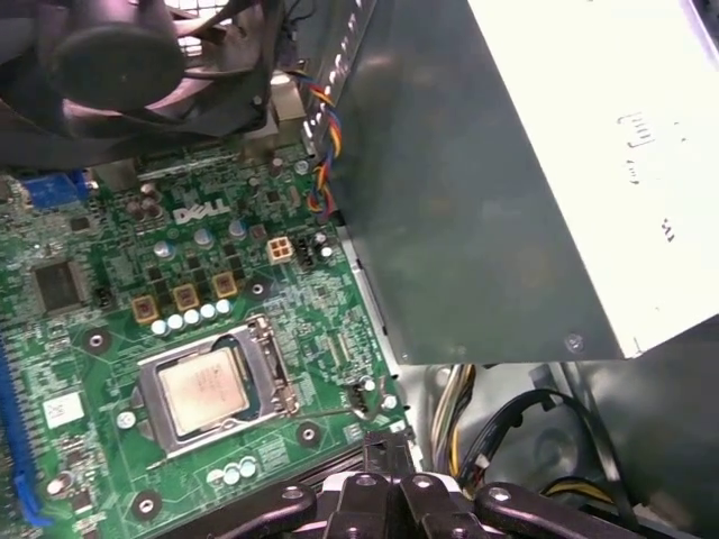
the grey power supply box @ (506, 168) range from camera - 12 cm.
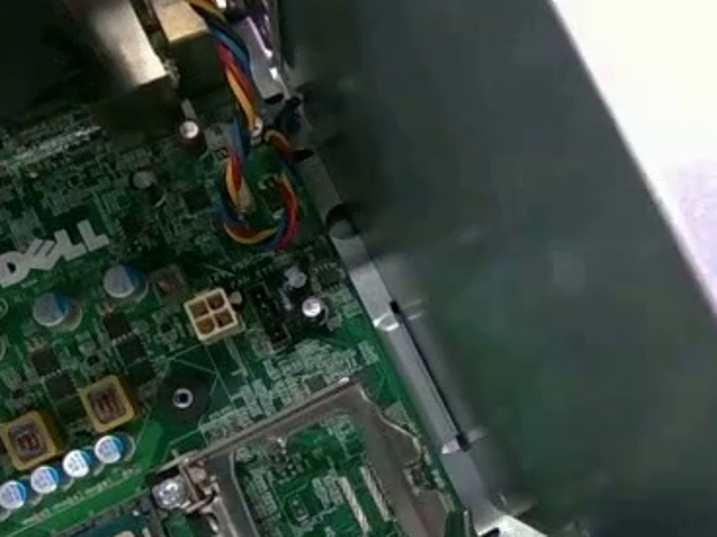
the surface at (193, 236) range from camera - 20 cm.
